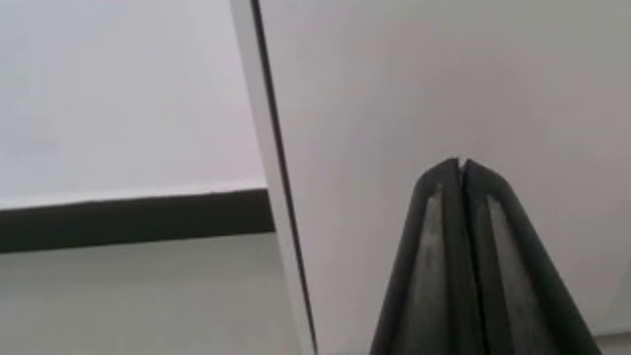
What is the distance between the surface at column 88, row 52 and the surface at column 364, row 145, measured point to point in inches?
13.9
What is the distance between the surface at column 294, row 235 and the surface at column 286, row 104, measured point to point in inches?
3.7
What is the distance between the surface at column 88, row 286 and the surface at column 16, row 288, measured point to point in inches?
2.9
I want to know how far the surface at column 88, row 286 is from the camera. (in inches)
27.9
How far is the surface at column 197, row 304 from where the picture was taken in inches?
26.8
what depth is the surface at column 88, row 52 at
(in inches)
23.4
